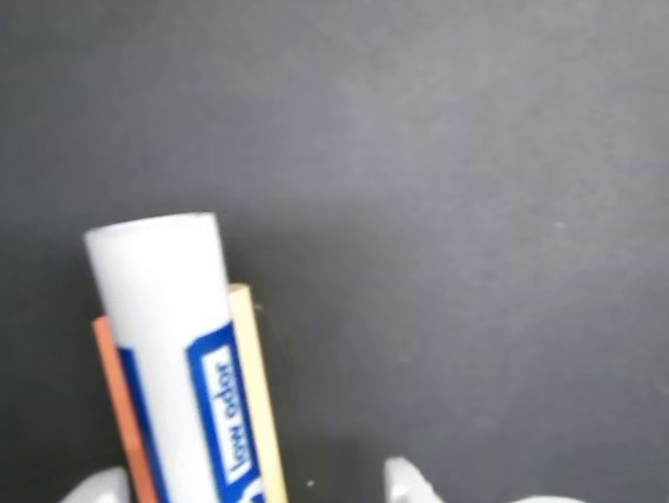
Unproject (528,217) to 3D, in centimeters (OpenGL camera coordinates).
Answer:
(3.6, 0.6, -8.7)

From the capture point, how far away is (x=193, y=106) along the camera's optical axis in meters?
0.086

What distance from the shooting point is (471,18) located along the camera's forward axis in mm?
81

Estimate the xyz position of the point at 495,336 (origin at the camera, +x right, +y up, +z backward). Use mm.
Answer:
(31, -17, -92)

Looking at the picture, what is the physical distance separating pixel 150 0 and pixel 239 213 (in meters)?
0.038

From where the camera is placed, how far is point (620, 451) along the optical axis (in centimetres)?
9.6

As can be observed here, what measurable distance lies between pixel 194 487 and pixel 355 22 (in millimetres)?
79

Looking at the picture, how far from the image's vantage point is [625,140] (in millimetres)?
83

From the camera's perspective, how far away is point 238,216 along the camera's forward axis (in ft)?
0.293

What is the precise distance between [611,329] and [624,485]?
36 mm

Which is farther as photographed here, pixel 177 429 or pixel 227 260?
pixel 227 260

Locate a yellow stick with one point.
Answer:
[260,432]

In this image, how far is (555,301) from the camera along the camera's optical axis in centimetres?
9.0

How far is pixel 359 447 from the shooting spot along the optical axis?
3.87 inches

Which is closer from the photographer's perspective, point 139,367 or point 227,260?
point 139,367

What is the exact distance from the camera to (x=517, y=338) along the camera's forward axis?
3.62 inches

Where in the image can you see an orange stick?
(132, 452)

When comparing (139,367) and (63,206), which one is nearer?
(139,367)

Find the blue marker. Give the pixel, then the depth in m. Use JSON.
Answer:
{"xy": [180, 390], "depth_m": 0.069}

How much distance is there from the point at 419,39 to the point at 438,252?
0.037 meters
